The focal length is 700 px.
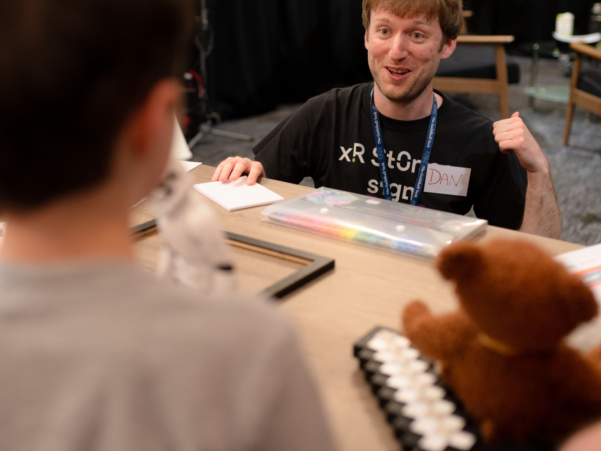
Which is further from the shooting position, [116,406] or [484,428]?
[484,428]

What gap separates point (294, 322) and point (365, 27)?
1057 mm

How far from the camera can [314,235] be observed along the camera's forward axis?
123 cm

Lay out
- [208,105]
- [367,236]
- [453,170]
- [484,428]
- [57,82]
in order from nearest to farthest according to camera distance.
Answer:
1. [57,82]
2. [484,428]
3. [367,236]
4. [453,170]
5. [208,105]

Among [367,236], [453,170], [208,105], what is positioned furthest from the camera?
[208,105]

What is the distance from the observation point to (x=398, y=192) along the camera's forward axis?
168 cm

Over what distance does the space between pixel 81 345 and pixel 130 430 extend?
6 centimetres

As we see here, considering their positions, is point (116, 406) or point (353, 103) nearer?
point (116, 406)

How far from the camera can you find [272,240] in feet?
3.97

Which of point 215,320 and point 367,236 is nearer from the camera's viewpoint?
point 215,320

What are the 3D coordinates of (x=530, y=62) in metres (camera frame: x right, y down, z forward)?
(2.30, -1.63, 6.98)

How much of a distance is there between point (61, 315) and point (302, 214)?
2.80 feet

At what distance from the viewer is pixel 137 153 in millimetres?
480

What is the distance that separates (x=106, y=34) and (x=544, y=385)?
521 mm

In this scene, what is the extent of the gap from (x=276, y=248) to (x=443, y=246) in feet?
0.90

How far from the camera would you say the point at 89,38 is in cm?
41

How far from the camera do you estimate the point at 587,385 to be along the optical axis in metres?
0.70

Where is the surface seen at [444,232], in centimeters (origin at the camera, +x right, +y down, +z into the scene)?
(24, 1, 119)

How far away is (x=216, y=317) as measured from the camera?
18.0 inches

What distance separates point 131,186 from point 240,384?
0.16m

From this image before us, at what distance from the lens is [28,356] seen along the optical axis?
444mm

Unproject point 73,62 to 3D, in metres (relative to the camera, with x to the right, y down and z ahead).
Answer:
(-0.13, -0.10, 0.40)

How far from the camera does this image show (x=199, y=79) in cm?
424
